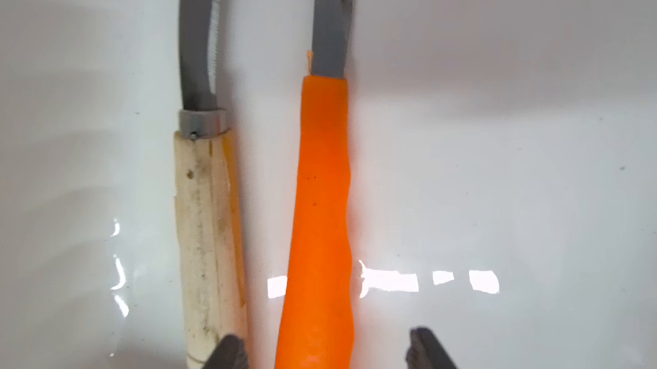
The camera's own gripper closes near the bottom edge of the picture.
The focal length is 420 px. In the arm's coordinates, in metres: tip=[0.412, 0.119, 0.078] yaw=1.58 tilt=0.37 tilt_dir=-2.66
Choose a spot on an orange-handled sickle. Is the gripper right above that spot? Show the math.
Orange-handled sickle: pixel (317, 277)
Going straight down, the gripper lands at: (356, 259)
Offset right in the picture ≈ -0.012 m
Offset up in the picture ≈ -0.003 m
Picture right, in the arm's axes = (cos(yaw), sin(yaw)) = (cos(1.58), sin(1.58)) = (-0.009, 1.000)
Picture up, in the arm's axes = (-sin(yaw), cos(yaw)) = (-1.000, -0.009)
Move = offset right × picture right + offset up × picture up = -0.012 × (-0.009, 1.000) + (-0.003) × (-1.000, -0.009) = (0.003, -0.012) m
Goal = tip + move = (0.412, 0.119) + (0.003, -0.012) = (0.415, 0.107) m
Distance to move = √(0.003² + (-0.012)²) = 0.012 m
Lined up (within 0.02 m)? 0.012 < 0.02, so yes
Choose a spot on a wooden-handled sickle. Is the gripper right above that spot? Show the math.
Wooden-handled sickle: pixel (207, 226)
Going straight down, the gripper lands at: (356, 259)
Offset right in the picture ≈ -0.053 m
Offset up in the picture ≈ 0.009 m
Picture right, in the arm's axes = (cos(yaw), sin(yaw)) = (cos(1.58), sin(1.58)) = (-0.009, 1.000)
Picture up, in the arm's axes = (-sin(yaw), cos(yaw)) = (-1.000, -0.009)
Move = offset right × picture right + offset up × picture up = -0.053 × (-0.009, 1.000) + 0.009 × (-1.000, -0.009) = (-0.009, -0.053) m
Goal = tip + move = (0.412, 0.119) + (-0.009, -0.053) = (0.403, 0.066) m
Distance to move = √((-0.009)² + (-0.053)²) = 0.054 m
Lined up (within 0.02 m)? 0.054 ≥ 0.02, so no
